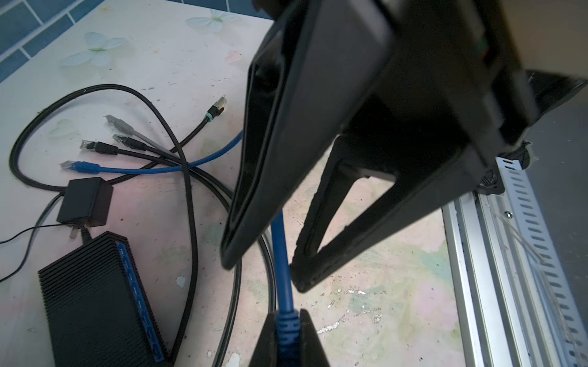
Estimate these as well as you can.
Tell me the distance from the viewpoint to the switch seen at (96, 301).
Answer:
I'd estimate 18.5 cm.
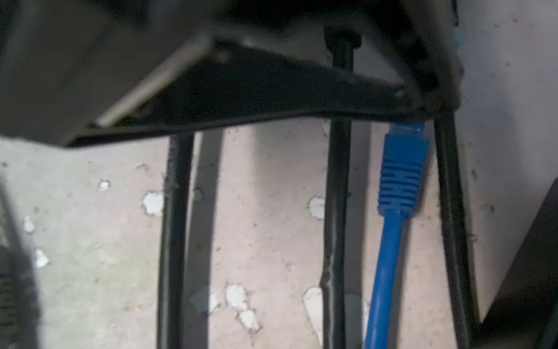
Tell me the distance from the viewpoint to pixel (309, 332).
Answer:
I'd estimate 10.1 cm.
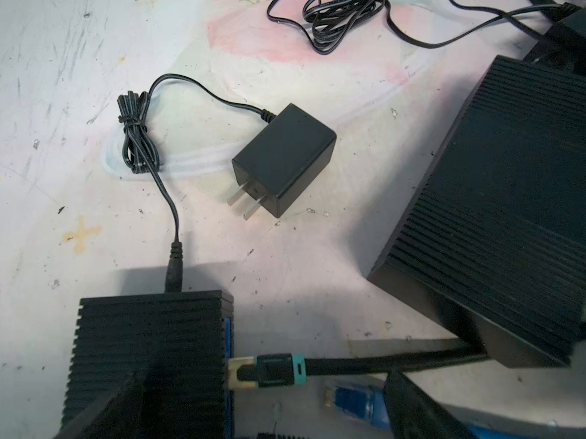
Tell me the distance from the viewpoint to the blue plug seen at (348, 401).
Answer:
I'd estimate 11.0 cm.
